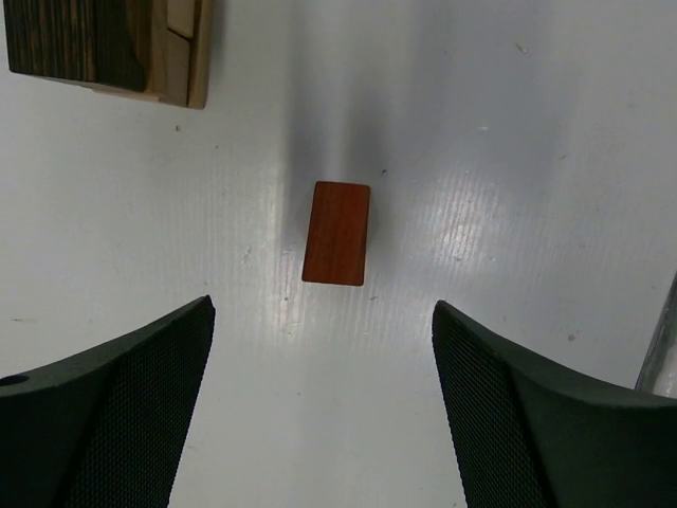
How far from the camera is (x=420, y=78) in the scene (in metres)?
0.206

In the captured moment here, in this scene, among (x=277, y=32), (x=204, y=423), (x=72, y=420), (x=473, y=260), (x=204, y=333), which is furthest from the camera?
(x=204, y=423)

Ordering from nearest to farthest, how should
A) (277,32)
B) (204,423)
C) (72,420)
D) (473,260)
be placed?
(72,420) < (277,32) < (473,260) < (204,423)

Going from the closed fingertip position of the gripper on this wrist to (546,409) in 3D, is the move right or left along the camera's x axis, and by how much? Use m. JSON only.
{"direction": "right", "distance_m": 0.040}

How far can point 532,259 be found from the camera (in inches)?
8.98

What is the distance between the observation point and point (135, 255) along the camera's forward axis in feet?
0.799

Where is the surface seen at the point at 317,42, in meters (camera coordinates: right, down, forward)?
(-0.009, -0.106, 0.204)

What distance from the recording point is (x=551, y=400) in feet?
0.214

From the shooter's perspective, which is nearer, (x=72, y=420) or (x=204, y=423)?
(x=72, y=420)

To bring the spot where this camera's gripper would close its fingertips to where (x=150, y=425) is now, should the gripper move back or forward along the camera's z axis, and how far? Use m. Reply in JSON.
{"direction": "back", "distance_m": 0.050}

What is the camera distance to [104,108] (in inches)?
8.67

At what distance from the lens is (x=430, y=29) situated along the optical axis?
0.653 ft

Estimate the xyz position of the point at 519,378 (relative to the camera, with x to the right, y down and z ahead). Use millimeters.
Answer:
(35, 23, 79)

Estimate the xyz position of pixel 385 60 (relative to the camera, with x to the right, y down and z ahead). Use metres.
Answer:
(0.024, -0.097, 0.204)

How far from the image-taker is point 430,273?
9.22 inches

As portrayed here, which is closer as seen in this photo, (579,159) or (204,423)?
(579,159)

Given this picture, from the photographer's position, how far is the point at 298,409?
0.266m

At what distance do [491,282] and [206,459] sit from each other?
0.732ft

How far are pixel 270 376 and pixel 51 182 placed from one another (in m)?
0.171

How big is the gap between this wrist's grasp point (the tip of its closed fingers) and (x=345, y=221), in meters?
0.066

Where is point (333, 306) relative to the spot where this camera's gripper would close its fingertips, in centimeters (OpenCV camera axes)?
(0.4, 1.1, 9.5)

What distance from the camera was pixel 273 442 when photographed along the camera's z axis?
276 mm

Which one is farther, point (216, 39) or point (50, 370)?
point (216, 39)

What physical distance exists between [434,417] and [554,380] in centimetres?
20.1

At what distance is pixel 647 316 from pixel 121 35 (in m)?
0.289

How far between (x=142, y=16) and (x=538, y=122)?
18.3 cm

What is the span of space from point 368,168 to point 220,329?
131mm
